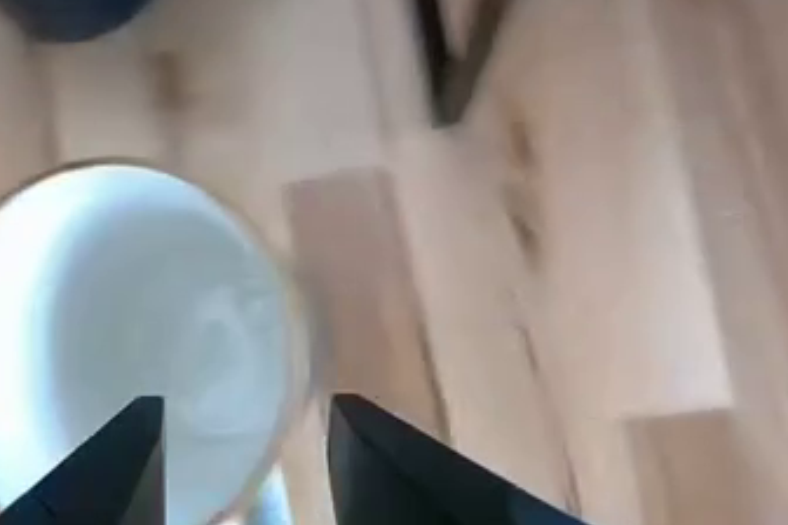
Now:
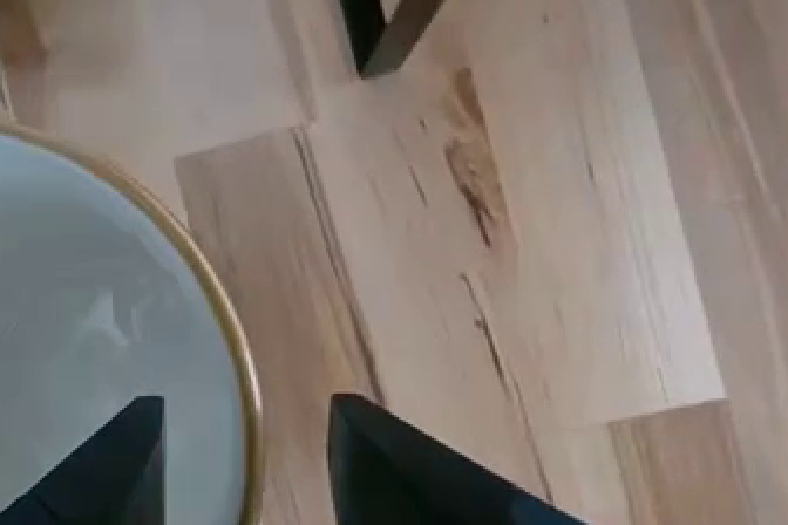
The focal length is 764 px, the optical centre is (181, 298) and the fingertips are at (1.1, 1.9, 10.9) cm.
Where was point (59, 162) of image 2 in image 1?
[191, 191]
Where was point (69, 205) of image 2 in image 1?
[197, 224]
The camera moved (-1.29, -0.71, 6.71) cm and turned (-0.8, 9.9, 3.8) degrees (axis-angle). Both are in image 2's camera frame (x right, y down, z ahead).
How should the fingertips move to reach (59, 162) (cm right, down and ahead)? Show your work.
In image 1: (191, 191)
Lens distortion: small
Without the rotation = (191, 191) rotated by (0.8, -9.9, -3.8) degrees = (50, 183)
Parallax in y = 183 - 162 = 21 px
Pixels from centre = 183 - 298 = -115 px
Depth = (focal length · move down - pixels from centre · move ahead) / parallax = (764 · (-0.71) - (-115) · 6.71) / 21 = (-542.44 - (-771.65)) / 21 = 229.21 / 21 = 10.9 cm
Right of the camera = (x - centre x) · depth / focal length = (59 - 181) · 10.9 / 764 = -1.7 cm
Down from the camera = (y - centre y) · depth / focal length = (162 - 298) · 10.9 / 764 = -1.9 cm
Offset = (right, down, depth) - fingertips = (-1.7, -1.9, 10.9) - (1.1, 1.9, 10.9) = (-2.8, -3.8, 0.0) cm
Between the fingers? no
